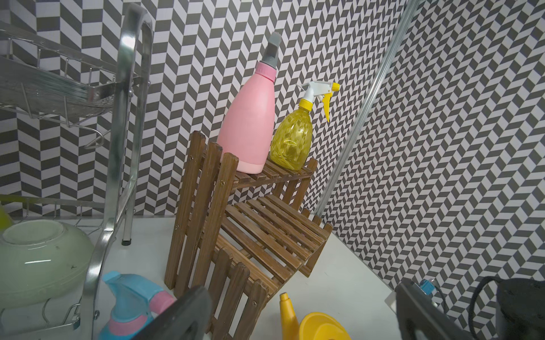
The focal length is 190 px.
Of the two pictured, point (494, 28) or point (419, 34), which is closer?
point (494, 28)

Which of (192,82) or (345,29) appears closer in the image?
(192,82)

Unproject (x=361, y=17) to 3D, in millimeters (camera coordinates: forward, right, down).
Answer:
(661, 269, -525)

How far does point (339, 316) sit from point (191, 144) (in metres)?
0.509

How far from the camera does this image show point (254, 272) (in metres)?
0.301

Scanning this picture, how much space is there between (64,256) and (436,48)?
1.066 meters

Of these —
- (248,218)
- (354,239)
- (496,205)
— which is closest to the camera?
(248,218)

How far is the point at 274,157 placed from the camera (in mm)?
427

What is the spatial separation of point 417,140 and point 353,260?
1.590 ft

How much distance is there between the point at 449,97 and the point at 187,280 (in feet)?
2.921

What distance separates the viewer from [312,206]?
3.161 ft

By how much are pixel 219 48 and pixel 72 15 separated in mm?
248

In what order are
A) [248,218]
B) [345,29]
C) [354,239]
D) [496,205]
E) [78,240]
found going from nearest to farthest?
[78,240] → [248,218] → [496,205] → [345,29] → [354,239]

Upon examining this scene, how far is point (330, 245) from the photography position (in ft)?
2.589

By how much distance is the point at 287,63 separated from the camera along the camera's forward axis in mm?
572

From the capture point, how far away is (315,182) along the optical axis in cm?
90.8

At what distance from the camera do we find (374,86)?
2.649 ft

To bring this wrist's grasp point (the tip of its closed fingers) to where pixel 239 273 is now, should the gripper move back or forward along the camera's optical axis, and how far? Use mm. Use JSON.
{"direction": "forward", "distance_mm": 192}

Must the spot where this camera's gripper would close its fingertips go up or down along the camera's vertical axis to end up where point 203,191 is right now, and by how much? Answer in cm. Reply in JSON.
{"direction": "up", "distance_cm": 3.1}

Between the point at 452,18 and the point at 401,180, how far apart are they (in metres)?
0.528

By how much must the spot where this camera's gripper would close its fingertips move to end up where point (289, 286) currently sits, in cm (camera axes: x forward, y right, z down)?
(41.4, 1.4, 21.9)

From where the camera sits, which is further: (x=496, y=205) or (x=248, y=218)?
(x=496, y=205)

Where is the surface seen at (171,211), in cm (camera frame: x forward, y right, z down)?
(57.1, -34.0, 9.3)

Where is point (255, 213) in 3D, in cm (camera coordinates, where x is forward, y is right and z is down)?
(42.8, -6.3, 7.4)

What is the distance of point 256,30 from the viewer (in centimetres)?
49.1

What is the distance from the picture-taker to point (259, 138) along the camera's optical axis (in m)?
0.290

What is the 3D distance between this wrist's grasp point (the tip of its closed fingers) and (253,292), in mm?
218
